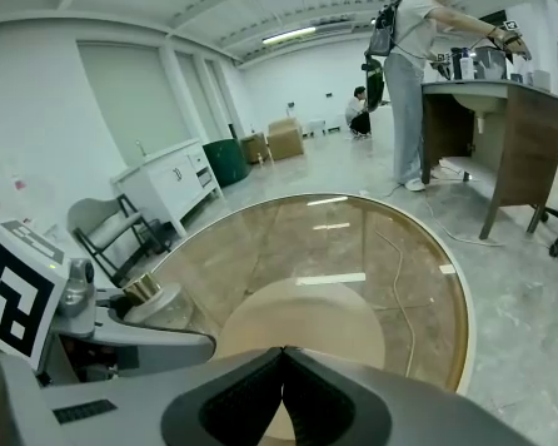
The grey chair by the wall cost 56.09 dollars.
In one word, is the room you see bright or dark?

Bright

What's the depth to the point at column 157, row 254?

163 centimetres

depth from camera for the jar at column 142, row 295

15 centimetres

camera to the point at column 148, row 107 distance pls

216 centimetres

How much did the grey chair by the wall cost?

The grey chair by the wall cost 56.09 dollars.

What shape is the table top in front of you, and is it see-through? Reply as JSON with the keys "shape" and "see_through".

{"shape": "round", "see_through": true}

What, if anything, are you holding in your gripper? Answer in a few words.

Nothing, it's empty

